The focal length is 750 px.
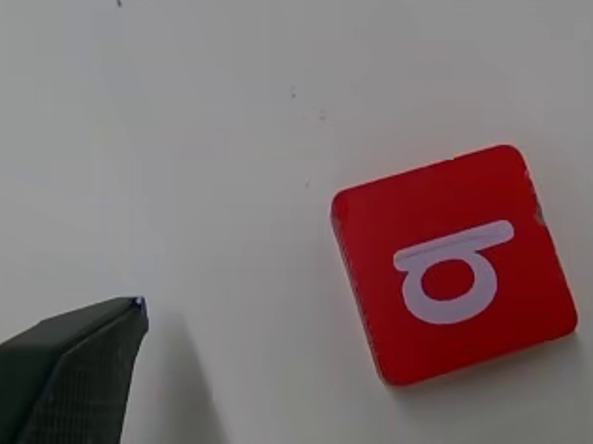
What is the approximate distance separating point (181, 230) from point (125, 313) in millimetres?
34

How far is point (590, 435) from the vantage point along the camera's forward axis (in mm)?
117

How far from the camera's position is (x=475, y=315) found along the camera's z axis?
0.367ft

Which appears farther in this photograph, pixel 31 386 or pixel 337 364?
pixel 337 364

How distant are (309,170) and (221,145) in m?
0.016

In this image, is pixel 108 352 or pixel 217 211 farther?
pixel 217 211

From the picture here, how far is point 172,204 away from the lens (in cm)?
13.0

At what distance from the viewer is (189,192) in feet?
0.429

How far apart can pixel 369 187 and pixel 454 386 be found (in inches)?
1.41

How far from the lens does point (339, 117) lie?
134 millimetres

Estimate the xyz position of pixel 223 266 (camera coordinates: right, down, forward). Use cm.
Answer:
(-1.2, 0.8, 12.7)

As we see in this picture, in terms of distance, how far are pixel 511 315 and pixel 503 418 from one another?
20mm

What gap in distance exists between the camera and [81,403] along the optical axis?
0.079 m

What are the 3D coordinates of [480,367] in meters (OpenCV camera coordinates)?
(0.031, 0.024, 0.121)

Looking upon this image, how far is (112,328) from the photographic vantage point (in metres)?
0.090

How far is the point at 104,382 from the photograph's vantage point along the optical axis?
8.7 cm

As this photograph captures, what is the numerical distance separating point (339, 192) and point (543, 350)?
43 millimetres

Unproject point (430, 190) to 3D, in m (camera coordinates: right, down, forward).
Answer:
(0.021, -0.005, 0.116)

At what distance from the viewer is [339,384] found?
0.122 meters
